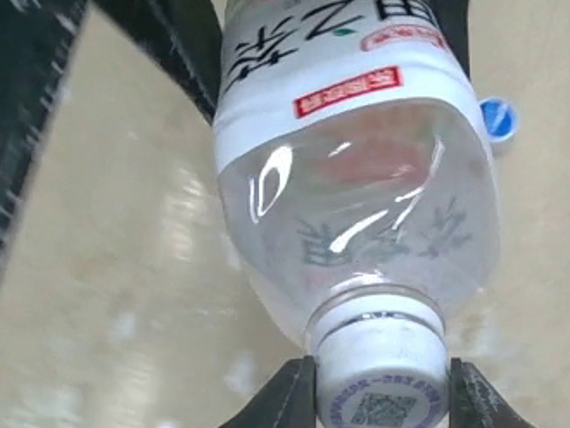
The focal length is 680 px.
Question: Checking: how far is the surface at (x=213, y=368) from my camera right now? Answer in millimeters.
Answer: Roughly 370 millimeters.

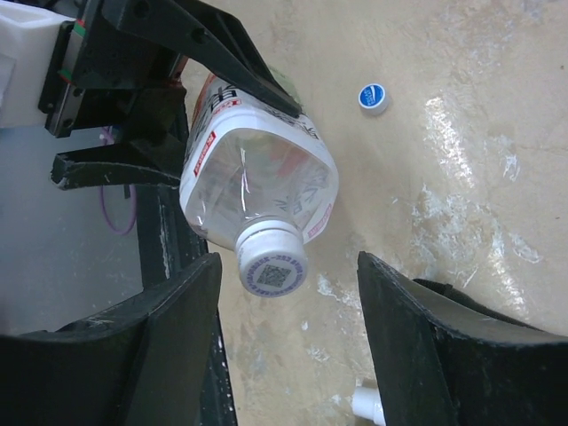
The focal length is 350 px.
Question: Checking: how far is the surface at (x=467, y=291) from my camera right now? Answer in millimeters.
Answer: Roughly 313 millimeters.

